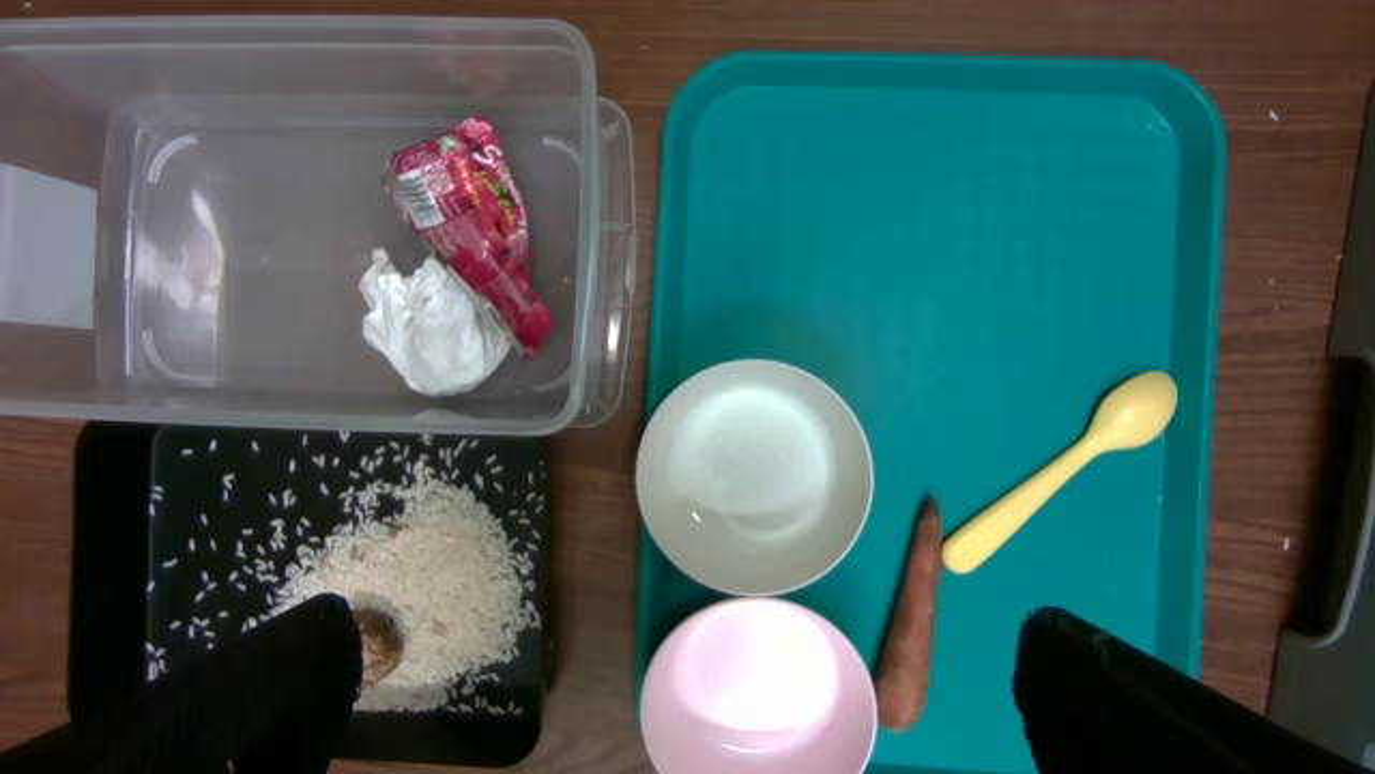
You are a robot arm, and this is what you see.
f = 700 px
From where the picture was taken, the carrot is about 373 millimeters away.
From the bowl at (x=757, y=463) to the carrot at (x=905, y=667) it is 135 millimeters.
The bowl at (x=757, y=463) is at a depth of 398 millimeters.
